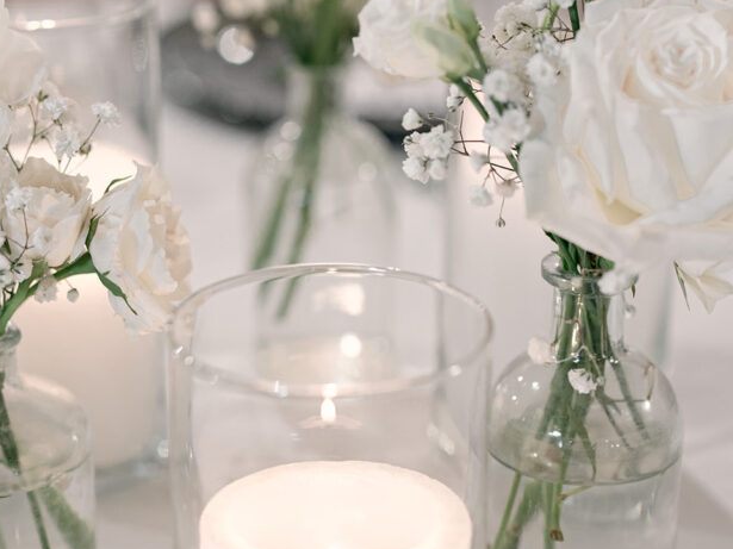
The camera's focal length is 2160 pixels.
From the lens, the glass candle holder rim at 321,387 is about 55.0 cm away.
Of the clear glass bud vase at 582,496 and the point at 622,149, the shallower in depth is the point at 622,149.
From the lens, the green flower stem at 565,419 is about 64.7 cm away.
From the viewpoint of this photo, the point at 284,470 is 60.9 cm away.
Along the camera's viewing axis, the point at 91,60 is 79.1 cm out.
